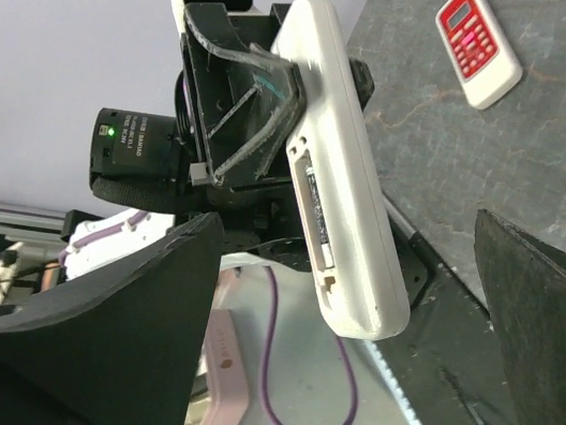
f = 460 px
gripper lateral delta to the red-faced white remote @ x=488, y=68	right by 12.3 cm
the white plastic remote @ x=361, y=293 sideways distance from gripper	right by 0.5 cm
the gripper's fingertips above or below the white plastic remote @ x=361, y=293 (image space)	above
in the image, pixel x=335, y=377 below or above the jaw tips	below
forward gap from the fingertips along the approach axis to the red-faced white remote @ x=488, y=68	24.7 cm
